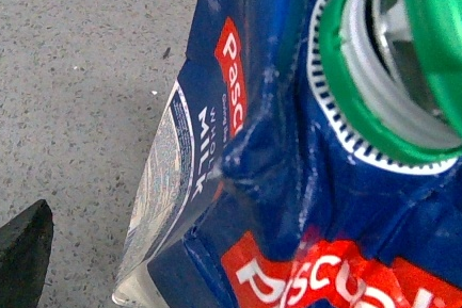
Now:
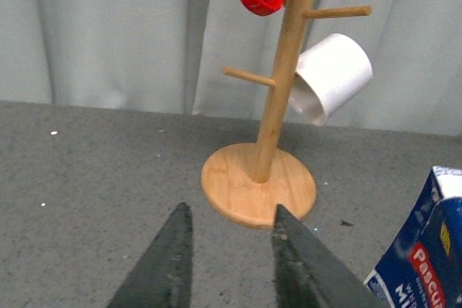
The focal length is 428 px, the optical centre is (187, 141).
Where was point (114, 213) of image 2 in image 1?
[65, 4]
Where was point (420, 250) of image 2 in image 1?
moved
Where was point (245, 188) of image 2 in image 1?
out of view
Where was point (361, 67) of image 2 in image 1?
out of view
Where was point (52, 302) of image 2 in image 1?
out of view
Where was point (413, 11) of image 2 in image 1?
out of view
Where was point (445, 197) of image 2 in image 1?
out of view
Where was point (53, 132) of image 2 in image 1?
out of view
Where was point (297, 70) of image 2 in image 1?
out of view
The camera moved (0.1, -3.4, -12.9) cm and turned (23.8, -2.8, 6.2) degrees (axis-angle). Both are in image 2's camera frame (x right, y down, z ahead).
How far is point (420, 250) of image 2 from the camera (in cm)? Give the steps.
In image 1: it moved, so can't triangulate
Estimated depth ~ 23.1 cm
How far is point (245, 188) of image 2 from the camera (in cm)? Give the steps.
In image 1: out of view, so can't triangulate
Estimated depth ~ 47.3 cm
